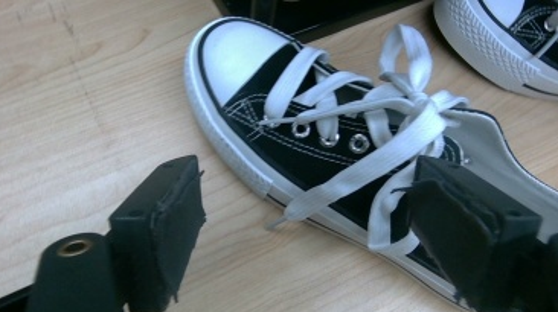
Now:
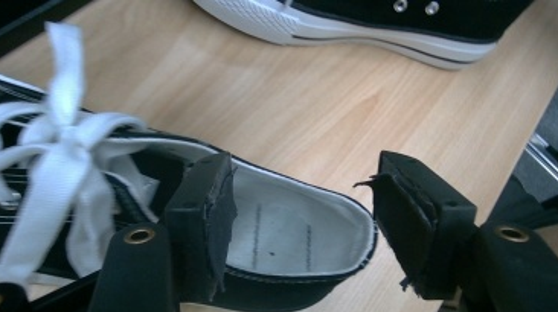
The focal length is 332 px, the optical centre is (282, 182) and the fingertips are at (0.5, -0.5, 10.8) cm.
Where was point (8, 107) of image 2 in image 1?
[349, 74]
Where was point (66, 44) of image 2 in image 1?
[417, 40]
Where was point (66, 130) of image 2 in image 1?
[422, 95]
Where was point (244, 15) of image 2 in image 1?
[490, 57]
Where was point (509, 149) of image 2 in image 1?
out of view
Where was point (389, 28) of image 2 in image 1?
out of view
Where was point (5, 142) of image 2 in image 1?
[337, 97]
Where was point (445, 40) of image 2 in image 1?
out of view
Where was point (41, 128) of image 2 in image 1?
[388, 91]
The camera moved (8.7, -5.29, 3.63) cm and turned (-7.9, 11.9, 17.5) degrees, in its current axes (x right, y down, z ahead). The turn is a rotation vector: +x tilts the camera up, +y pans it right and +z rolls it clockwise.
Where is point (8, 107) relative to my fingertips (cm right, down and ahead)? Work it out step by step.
Match in image 1: (349, 74)
Lens distortion: small
Corrected for the turn = (349, 74) rotated by (7.9, -11.9, -17.5) degrees = (238, 17)
Disparity in x = 238 − 8 = 230 px
Pixels from centre = 238 − 282 = -44 px
Depth = (focal length × move right − pixels from centre × move ahead) ÷ disparity = (332 × 8.7 − (-44) × 3.63) ÷ 230 = (2888.4 − (-159.72)) ÷ 230 = 3048.12 ÷ 230 = 13.3 cm
Right of the camera ≈ -11.1 cm
Down from the camera ≈ -3.1 cm
From the fingertips = (right, down, depth) − fingertips = (-11.1, -3.1, 13.3) − (0.5, -0.5, 10.8) = (-11.6, -2.6, 2.5) cm
Would closing now pinch that exact spot? no
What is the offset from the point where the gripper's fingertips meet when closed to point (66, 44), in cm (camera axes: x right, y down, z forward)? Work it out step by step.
Match in image 1: (417, 40)
Lens distortion: small
Corrected for the turn = (417, 40) rotated by (7.9, -11.9, -17.5) degrees = (294, -34)
Disparity in x = 294 − 66 = 228 px
Pixels from centre = 294 − 282 = 12 px
Depth = (focal length × move right − pixels from centre × move ahead) ÷ disparity = (332 × 8.7 − 12 × 3.63) ÷ 228 = (2888.4 − 43.56) ÷ 228 = 2844.84 ÷ 228 = 12.5 cm
Right of the camera = (x − centre x) × depth ÷ focal length = (66 − 282) × 12.5 ÷ 332 = -8.1 cm
Down from the camera = (y − centre y) × depth ÷ focal length = (44 − 182) × 12.5 ÷ 332 = -5.2 cm
From the fingertips = (right, down, depth) − fingertips = (-8.1, -5.2, 12.5) − (0.5, -0.5, 10.8) = (-8.6, -4.7, 1.7) cm
Would closing now pinch that exact spot? no
